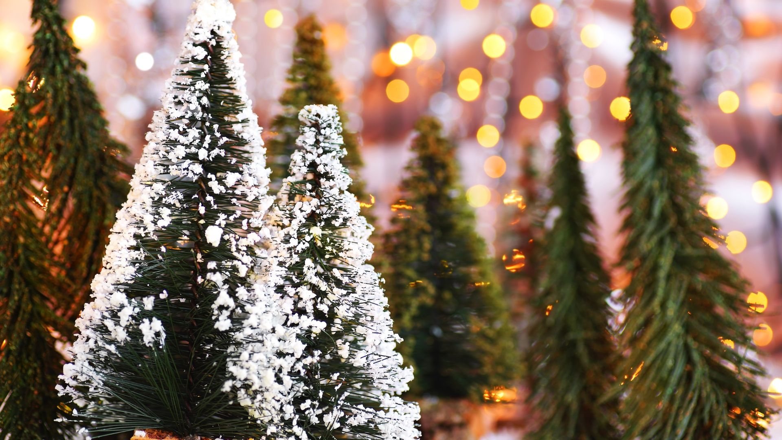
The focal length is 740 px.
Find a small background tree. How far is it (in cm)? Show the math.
Position in the image: (444, 281)
Edge pixels: (416, 124), (465, 396)
Size in pixels = √((465 - 416)² + (396 - 124)²) = 276 px
Actual size ≈ 14.7 cm
Distance = focal length × actual size / size in pixels = 740 × 14.7 / 276 = 39.4 cm
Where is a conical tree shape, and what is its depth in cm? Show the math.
Position in the image: (326, 309)
Edge pixels: (310, 107), (338, 436)
Size in pixels = √((338 - 310)² + (436 - 107)²) = 330 px
Actual size ≈ 11.9 cm
Distance = focal length × actual size / size in pixels = 740 × 11.9 / 330 = 26.7 cm
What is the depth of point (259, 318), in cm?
25.4
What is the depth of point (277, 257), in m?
0.263
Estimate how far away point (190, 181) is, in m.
0.267
